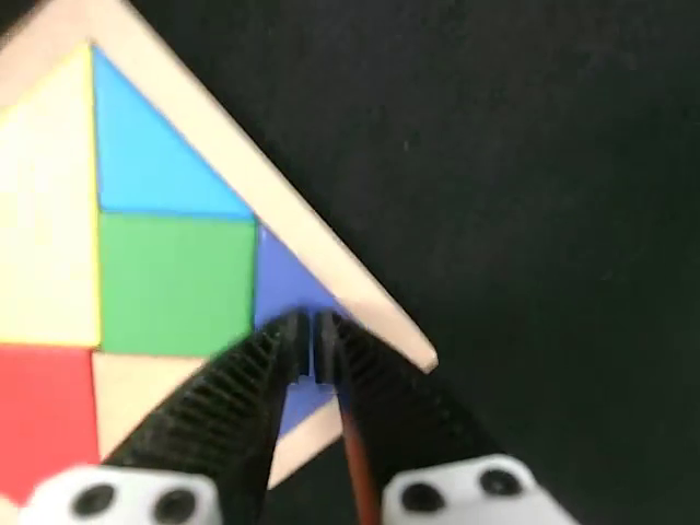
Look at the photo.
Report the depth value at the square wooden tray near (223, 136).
About 116 millimeters
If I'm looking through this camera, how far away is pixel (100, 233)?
About 120 millimeters
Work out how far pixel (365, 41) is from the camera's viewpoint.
About 117 millimeters
